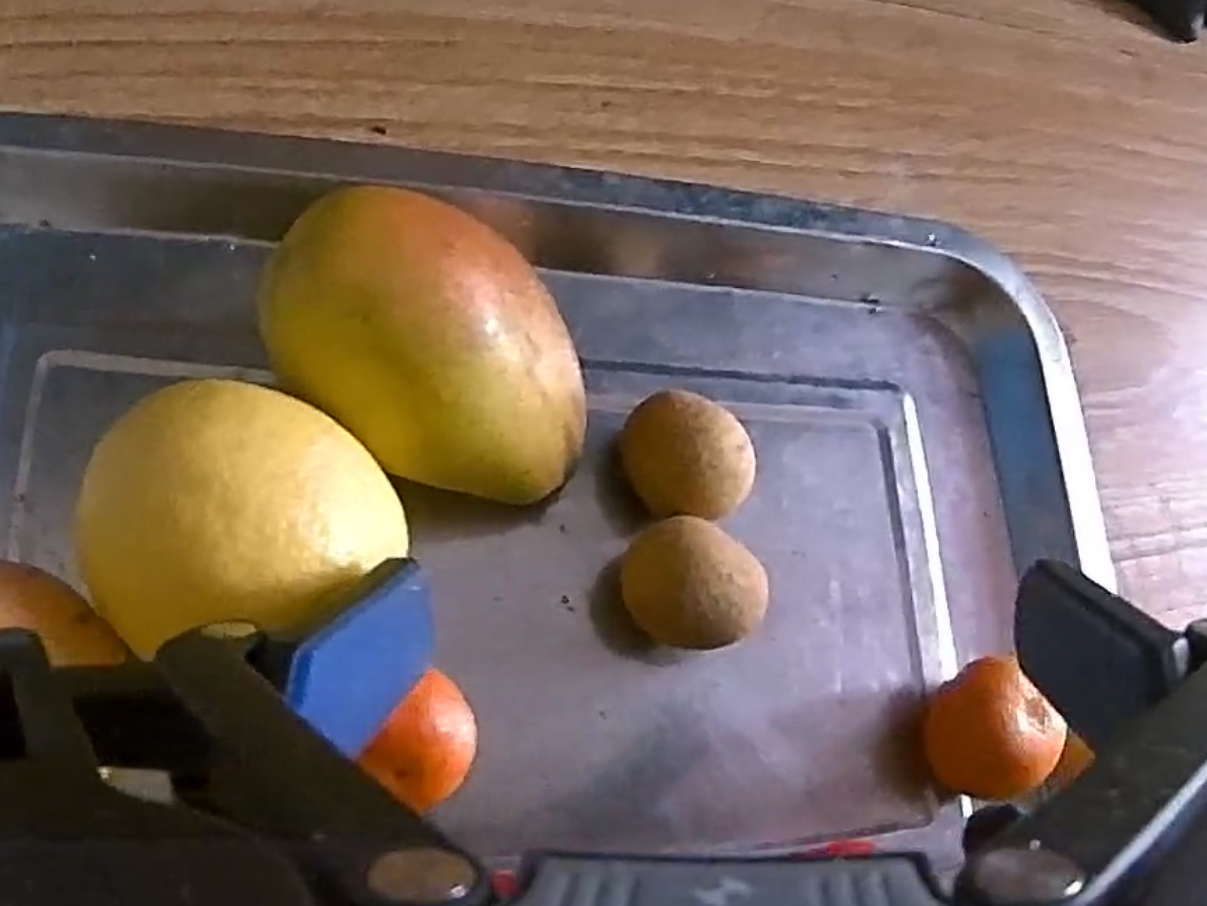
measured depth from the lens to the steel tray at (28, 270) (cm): 19
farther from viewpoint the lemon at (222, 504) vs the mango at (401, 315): mango
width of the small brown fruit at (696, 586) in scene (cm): 3
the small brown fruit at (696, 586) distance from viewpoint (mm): 201
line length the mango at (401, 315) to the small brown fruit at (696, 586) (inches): 3
